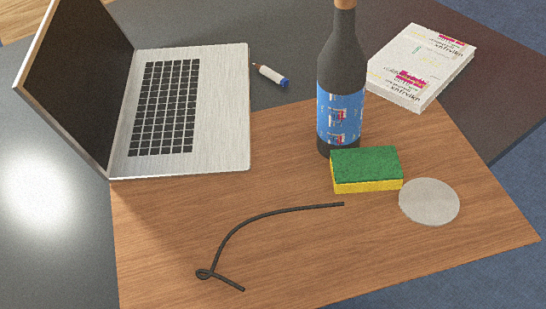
How far off is the sponge @ (365, 169) from whoever took this picture? Measure in mm. Answer: 842 millimeters.
How far off is pixel (137, 66) from whoever took this picture? Measure in mm. Answer: 1087 millimeters.
How far off is the laptop @ (135, 94) from whoever took this picture? Measure in mm. Answer: 1029 millimeters.
How far off is the bottle @ (341, 80) from whoever took this picture? Measure in mm. Answer: 768 millimeters.
